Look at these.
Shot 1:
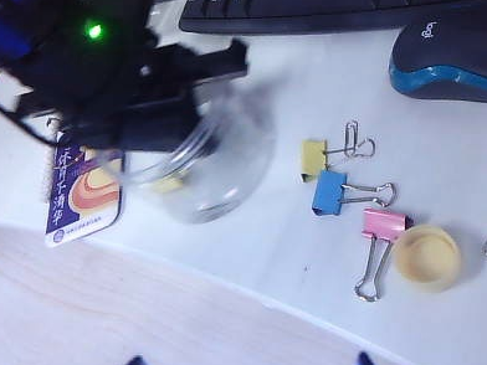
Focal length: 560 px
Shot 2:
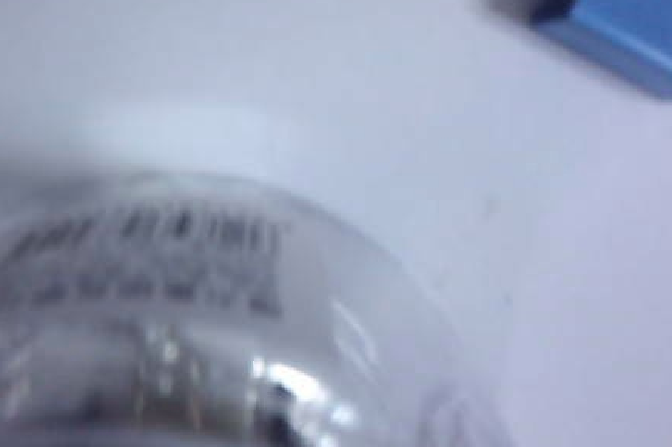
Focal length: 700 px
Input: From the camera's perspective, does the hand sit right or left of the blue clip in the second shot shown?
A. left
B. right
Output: A
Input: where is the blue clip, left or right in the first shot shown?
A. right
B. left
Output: A
